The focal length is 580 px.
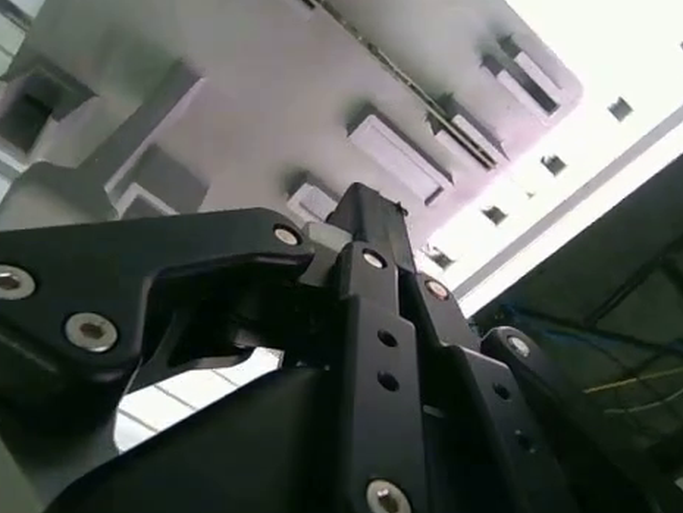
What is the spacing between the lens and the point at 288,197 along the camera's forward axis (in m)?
0.298

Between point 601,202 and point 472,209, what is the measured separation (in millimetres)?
68

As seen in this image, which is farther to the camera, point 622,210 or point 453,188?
point 622,210

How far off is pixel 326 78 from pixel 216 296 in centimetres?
19.0

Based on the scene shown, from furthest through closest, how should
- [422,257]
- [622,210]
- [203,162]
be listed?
[622,210]
[422,257]
[203,162]

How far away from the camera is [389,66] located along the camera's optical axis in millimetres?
269

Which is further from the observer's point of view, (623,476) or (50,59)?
(50,59)

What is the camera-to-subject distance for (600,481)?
0.329 ft

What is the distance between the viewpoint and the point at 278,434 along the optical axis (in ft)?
0.254

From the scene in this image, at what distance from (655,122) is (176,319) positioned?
274 mm

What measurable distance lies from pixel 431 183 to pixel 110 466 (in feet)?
0.803

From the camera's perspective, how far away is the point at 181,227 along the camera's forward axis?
0.102 meters

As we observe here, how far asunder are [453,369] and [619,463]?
0.032 metres

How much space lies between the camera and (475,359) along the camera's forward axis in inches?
4.01

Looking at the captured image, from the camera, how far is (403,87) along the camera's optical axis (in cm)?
27.4

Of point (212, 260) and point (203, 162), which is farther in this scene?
point (203, 162)

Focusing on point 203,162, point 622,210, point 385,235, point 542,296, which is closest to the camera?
point 385,235

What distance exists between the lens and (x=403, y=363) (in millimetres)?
92

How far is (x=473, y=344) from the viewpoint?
117mm

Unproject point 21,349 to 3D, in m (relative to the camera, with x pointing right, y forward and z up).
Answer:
(-0.037, 0.067, -0.011)

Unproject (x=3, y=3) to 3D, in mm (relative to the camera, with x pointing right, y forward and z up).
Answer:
(-158, 264, 118)

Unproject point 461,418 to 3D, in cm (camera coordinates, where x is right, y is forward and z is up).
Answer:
(1.9, 9.3, -2.6)
